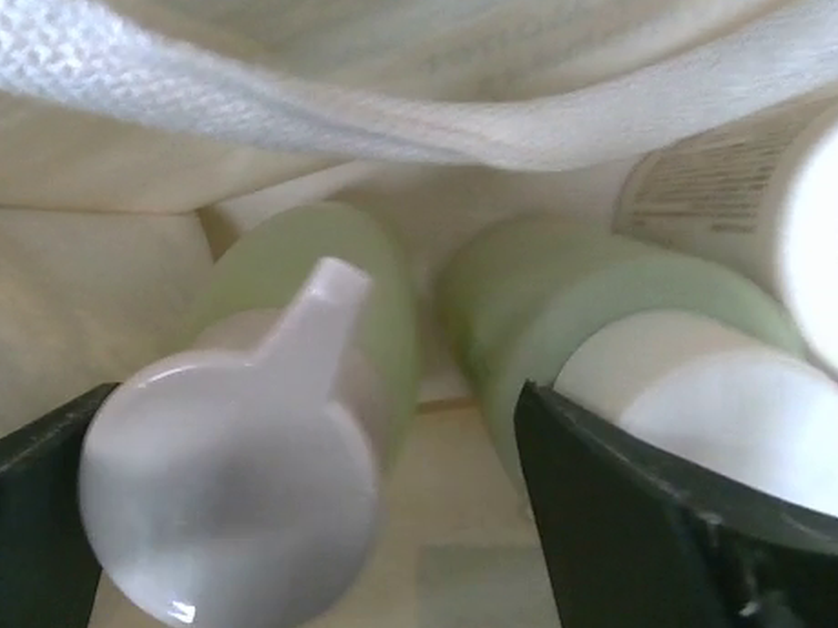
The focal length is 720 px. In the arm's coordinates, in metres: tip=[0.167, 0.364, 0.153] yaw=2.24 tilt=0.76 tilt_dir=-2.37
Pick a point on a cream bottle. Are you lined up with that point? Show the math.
Cream bottle: pixel (835, 206)
Where the gripper would land if it went straight down: (322, 401)
Offset right in the picture ≈ 0.096 m
Offset up in the picture ≈ 0.040 m
Picture right, in the arm's axes = (cos(yaw), sin(yaw)) = (cos(2.24), sin(2.24)) = (-0.620, 0.784)
Picture up, in the arm's axes = (-sin(yaw), cos(yaw)) = (-0.784, -0.620)
Move = offset right * picture right + offset up * picture up = 0.096 * (-0.620, 0.784) + 0.040 * (-0.784, -0.620) = (-0.091, 0.050) m
Target = tip + move = (0.167, 0.364) + (-0.091, 0.050) = (0.076, 0.414) m
Distance to move = sqrt((-0.091)^2 + 0.050^2) = 0.104 m
Lined up (within 0.02 m)? 0.104 >= 0.02, so no
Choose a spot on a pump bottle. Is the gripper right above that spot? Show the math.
Pump bottle: pixel (237, 508)
Where the gripper would land if it went straight down: (322, 401)
Offset right in the picture ≈ -0.006 m
Offset up in the picture ≈ -0.004 m
Picture right, in the arm's axes = (cos(yaw), sin(yaw)) = (cos(2.24), sin(2.24)) = (-0.620, 0.784)
Picture up, in the arm's axes = (-sin(yaw), cos(yaw)) = (-0.784, -0.620)
Move = offset right * picture right + offset up * picture up = -0.006 * (-0.620, 0.784) + (-0.004) * (-0.784, -0.620) = (0.007, -0.002) m
Target = tip + move = (0.167, 0.364) + (0.007, -0.002) = (0.174, 0.362) m
Distance to move = sqrt(0.007^2 + (-0.002)^2) = 0.007 m
Lined up (within 0.02 m)? 0.007 < 0.02, so yes
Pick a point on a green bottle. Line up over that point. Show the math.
Green bottle: pixel (707, 419)
Where the gripper would land if it went straight down: (322, 401)
Offset right in the picture ≈ 0.063 m
Offset up in the picture ≈ 0.006 m, after correcting for the viewing angle (in raw pixels, the point is below the landing spot)
Picture right, in the arm's axes = (cos(yaw), sin(yaw)) = (cos(2.24), sin(2.24)) = (-0.620, 0.784)
Picture up, in the arm's axes = (-sin(yaw), cos(yaw)) = (-0.784, -0.620)
Move = offset right * picture right + offset up * picture up = 0.063 * (-0.620, 0.784) + 0.006 * (-0.784, -0.620) = (-0.044, 0.046) m
Target = tip + move = (0.167, 0.364) + (-0.044, 0.046) = (0.123, 0.410) m
Distance to move = sqrt((-0.044)^2 + 0.046^2) = 0.064 m
Lined up before the move (within 0.02 m)? 0.064 >= 0.02, so no
